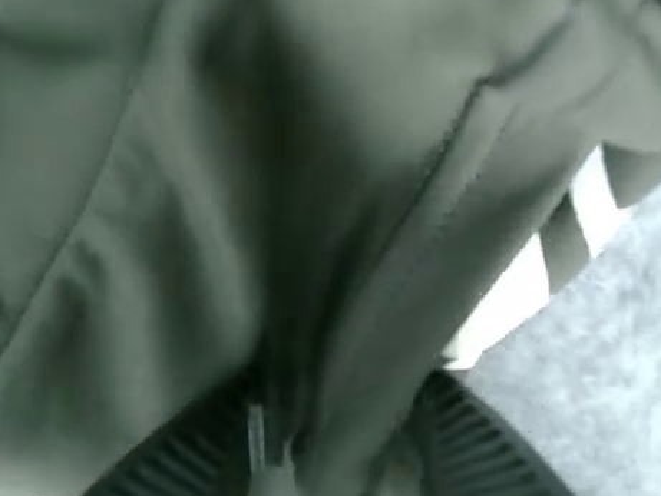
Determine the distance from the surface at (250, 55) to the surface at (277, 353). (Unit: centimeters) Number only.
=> 5.2
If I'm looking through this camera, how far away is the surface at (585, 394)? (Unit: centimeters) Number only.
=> 14.3
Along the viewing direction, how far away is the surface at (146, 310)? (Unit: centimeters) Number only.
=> 11.1
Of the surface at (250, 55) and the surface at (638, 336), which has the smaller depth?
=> surface at (250, 55)
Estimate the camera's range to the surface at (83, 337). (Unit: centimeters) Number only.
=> 10.6
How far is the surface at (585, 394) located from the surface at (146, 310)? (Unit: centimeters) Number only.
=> 9.6
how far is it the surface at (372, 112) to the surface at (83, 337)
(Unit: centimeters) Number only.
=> 6.0
